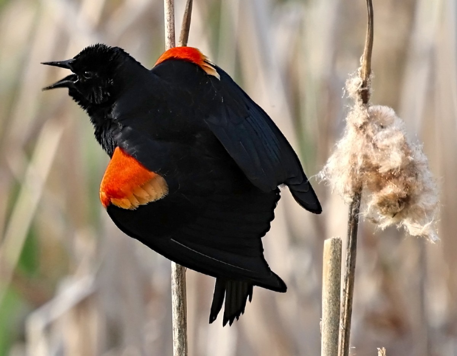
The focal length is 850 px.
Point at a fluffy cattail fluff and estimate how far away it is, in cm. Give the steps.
Position in the image: (384, 169)
Opposite edges: (347, 82), (430, 240)
Apparent span = √((430 - 347)² + (240 - 82)²) = 178 px
True span ≈ 9.5 cm
Distance = focal length · true span / apparent span = 850 · 9.5 / 178 = 45.4 cm
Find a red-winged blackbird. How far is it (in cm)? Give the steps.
Position in the image: (189, 163)
Opposite edges: (100, 44), (281, 291)
Apparent span = √((281 - 100)² + (291 - 44)²) = 306 px
True span ≈ 18.1 cm
Distance = focal length · true span / apparent span = 850 · 18.1 / 306 = 50.3 cm
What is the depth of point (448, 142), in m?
0.669
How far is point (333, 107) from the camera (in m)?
0.704
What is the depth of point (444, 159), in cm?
67.4
